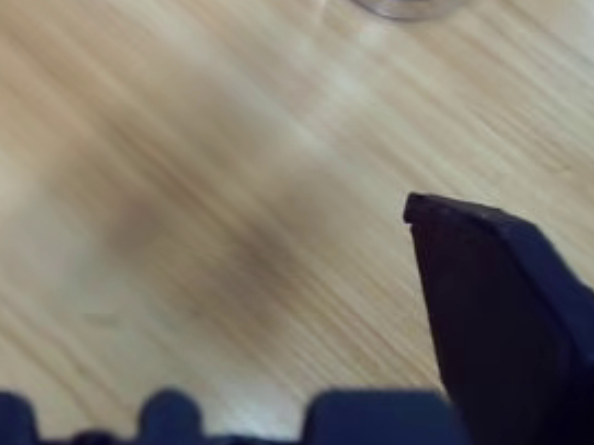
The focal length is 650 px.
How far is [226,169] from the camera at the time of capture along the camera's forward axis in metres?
0.253

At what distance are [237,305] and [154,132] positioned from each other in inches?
2.95

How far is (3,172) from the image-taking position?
0.237 meters

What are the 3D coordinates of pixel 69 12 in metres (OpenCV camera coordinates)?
(-0.092, -0.086, 0.255)

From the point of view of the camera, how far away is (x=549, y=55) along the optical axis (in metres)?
0.287

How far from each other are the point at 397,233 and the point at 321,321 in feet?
0.148

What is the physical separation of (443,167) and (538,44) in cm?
6.6

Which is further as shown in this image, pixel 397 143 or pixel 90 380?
pixel 397 143

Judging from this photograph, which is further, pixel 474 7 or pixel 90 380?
pixel 474 7

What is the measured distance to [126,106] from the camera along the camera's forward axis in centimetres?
25.1

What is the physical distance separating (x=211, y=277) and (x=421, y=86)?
0.113 m

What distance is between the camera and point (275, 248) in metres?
0.250

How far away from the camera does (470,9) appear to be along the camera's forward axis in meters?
0.285

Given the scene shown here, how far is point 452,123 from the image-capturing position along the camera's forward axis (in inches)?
10.76

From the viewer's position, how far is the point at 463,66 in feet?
0.916

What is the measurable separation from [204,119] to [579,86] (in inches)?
5.87

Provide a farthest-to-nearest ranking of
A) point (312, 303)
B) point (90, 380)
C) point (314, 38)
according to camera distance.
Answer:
point (314, 38)
point (312, 303)
point (90, 380)

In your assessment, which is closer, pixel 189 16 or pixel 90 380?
pixel 90 380

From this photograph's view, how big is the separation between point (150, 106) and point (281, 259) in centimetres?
7.9

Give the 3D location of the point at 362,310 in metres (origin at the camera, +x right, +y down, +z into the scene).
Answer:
(0.024, 0.033, 0.252)

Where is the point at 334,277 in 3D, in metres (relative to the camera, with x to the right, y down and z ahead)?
(0.014, 0.021, 0.252)

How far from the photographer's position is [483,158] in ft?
0.894

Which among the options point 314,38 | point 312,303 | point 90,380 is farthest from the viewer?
point 314,38
